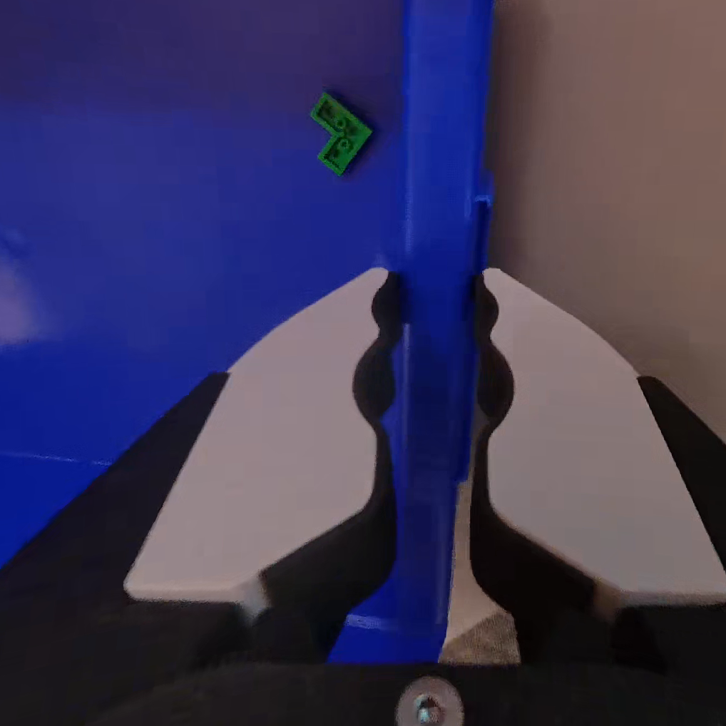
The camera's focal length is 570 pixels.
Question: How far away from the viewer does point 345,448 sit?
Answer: From the lens, point 345,448 is about 3.2 inches away.

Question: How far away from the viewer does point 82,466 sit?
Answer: From the lens, point 82,466 is about 9.8 inches away.

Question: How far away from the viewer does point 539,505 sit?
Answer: From the lens, point 539,505 is about 2.8 inches away.

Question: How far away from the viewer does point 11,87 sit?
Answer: From the lens, point 11,87 is about 7.0 inches away.

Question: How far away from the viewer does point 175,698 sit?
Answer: From the lens, point 175,698 is about 2.2 inches away.

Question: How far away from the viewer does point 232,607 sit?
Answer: From the lens, point 232,607 is about 2.6 inches away.

